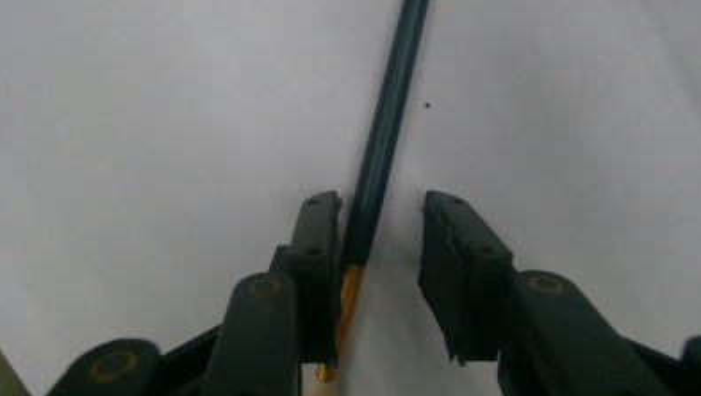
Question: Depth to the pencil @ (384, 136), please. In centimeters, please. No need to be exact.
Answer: 10 centimeters.

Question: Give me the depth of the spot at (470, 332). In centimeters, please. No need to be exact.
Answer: 7 centimeters.

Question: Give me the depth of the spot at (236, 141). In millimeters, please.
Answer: 110 millimeters.

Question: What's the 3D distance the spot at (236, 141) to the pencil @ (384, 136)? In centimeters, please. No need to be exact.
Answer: 4 centimeters.

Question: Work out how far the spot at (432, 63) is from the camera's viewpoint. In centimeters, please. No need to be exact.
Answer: 11 centimeters.

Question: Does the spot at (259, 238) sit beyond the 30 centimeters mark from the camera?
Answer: No.

